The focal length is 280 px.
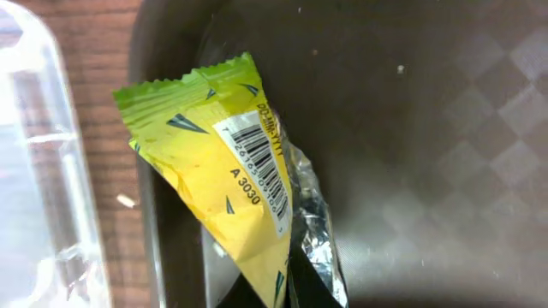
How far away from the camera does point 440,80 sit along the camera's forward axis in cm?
9.2

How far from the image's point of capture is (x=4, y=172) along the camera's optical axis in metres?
0.104

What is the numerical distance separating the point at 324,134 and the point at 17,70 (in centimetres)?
10.9

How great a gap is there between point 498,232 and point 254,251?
0.312ft

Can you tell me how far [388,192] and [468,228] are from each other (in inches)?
1.30

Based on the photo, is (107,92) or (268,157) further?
(107,92)

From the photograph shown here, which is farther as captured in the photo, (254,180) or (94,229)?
(94,229)

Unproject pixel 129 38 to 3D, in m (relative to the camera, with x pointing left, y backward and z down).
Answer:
(0.051, -0.095, -0.040)

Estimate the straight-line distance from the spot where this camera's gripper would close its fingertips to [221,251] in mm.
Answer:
26

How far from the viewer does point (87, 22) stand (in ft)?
0.316

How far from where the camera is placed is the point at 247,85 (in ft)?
0.275

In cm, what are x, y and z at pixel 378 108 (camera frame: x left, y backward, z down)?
(-3.5, -9.5, -1.6)

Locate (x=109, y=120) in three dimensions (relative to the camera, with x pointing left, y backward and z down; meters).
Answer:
(0.061, -0.102, -0.013)

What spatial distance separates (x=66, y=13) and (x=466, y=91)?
0.460ft

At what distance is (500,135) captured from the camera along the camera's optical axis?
0.308 feet

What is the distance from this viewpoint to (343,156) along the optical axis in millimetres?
99

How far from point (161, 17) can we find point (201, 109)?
0.132 ft

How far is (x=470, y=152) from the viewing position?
9.6 cm

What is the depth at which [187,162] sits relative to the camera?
0.061 m

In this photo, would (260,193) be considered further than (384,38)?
No

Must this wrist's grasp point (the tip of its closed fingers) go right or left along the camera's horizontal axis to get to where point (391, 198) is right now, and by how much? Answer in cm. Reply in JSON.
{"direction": "right", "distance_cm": 4.3}

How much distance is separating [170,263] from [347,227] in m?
0.068

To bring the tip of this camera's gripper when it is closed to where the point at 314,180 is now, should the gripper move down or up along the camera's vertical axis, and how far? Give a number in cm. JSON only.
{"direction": "up", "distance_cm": 2.5}

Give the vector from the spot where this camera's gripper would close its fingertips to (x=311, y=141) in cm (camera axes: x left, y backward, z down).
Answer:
(-1.3, -0.4, -3.8)

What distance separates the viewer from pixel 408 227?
10.3cm
